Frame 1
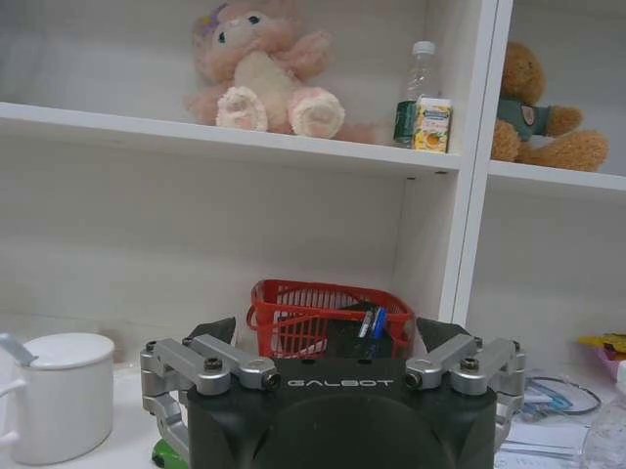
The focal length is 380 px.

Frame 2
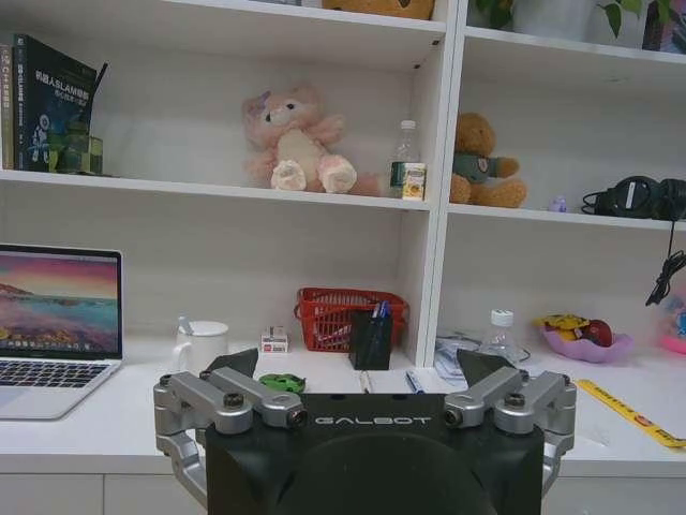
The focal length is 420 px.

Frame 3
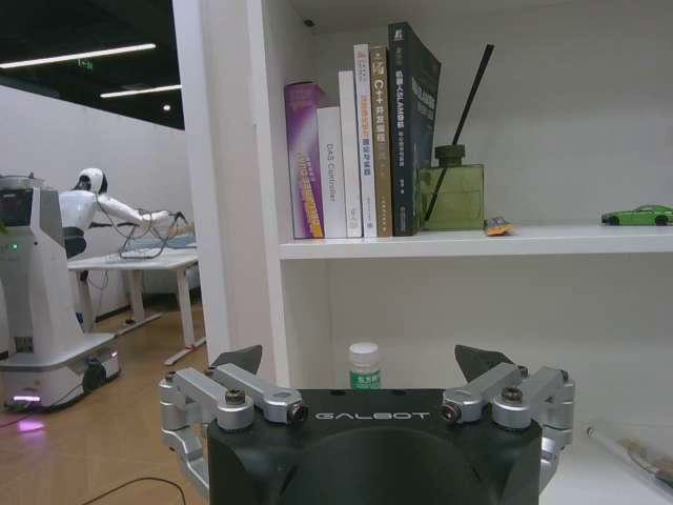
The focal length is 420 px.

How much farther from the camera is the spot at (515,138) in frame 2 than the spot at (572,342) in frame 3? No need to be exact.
41 centimeters
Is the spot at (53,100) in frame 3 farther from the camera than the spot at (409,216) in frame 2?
Yes
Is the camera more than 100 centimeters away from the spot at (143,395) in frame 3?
Yes
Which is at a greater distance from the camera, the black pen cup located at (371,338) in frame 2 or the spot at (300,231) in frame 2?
The spot at (300,231) in frame 2
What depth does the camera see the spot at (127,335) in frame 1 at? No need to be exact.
67 centimeters
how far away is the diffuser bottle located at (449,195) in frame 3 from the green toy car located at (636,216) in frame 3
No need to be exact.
23 centimeters
